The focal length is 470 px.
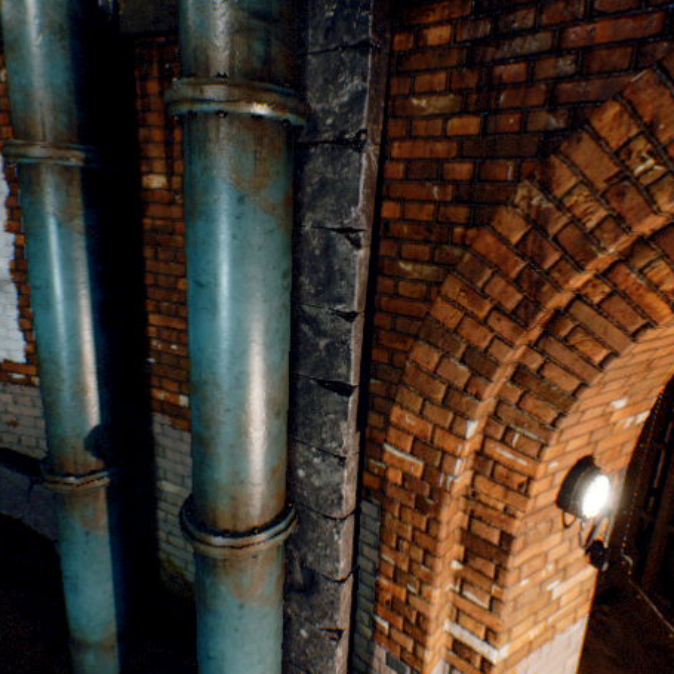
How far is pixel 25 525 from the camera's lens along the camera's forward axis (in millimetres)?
4053

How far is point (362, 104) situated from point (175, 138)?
4.61ft

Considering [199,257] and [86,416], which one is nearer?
[199,257]

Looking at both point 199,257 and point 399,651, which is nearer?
point 199,257

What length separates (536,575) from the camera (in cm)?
242

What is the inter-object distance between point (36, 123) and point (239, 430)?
196cm

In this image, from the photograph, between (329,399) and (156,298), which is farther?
(156,298)

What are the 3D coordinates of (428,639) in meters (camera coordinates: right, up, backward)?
(0.47, -1.54, -2.47)

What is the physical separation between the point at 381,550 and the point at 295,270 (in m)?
1.55

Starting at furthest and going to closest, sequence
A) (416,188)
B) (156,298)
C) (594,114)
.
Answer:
(156,298)
(416,188)
(594,114)

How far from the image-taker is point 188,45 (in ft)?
6.43

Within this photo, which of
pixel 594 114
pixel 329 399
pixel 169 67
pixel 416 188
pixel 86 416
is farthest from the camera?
pixel 86 416

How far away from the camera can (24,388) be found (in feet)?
12.7

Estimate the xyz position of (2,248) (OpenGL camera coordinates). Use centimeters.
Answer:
(-249, 67, -357)

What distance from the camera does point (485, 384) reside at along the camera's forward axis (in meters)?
1.99

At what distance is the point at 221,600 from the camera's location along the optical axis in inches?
105

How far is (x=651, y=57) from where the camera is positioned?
59.3 inches

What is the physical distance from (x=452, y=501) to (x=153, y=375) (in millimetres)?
2250

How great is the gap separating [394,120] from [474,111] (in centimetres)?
39

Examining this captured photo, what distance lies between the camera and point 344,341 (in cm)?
235

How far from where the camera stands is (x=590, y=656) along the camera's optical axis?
13.3 feet

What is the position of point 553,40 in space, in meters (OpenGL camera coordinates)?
(0.80, 1.09, -1.69)

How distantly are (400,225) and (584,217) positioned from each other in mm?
852
